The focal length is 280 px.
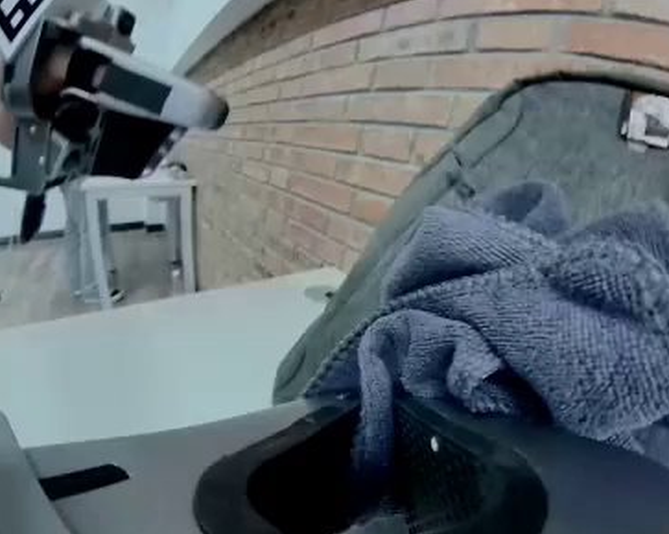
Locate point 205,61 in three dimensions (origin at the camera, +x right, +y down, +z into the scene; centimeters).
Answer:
(-74.9, -111.7, 128.8)

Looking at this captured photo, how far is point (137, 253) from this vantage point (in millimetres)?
2351

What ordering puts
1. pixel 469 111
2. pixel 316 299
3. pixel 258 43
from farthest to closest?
pixel 258 43
pixel 316 299
pixel 469 111

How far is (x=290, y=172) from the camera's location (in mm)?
689

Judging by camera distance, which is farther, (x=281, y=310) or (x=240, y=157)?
(x=240, y=157)

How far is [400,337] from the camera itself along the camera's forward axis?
102 millimetres

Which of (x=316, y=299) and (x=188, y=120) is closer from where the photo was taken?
(x=188, y=120)

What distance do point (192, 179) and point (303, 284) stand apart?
133.3 cm

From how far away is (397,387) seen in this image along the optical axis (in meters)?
0.100

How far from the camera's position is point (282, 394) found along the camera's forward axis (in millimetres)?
185

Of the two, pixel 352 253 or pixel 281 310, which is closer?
pixel 281 310

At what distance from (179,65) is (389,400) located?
6.539 ft

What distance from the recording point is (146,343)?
0.308 metres

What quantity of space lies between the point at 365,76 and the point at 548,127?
387 mm

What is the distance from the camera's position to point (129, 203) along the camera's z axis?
9.107ft

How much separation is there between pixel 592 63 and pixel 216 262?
1426mm

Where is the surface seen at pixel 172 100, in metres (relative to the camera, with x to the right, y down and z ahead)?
(-0.100, -0.098, 0.143)

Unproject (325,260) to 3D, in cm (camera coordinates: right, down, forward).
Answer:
(-2.1, -1.4, 62.2)

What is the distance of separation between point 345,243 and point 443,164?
0.361 metres

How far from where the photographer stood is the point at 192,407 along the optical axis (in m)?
0.240

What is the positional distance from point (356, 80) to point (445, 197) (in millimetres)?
437

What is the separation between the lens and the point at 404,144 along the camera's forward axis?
0.414 m

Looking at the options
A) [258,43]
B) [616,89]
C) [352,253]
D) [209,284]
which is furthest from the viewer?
[209,284]
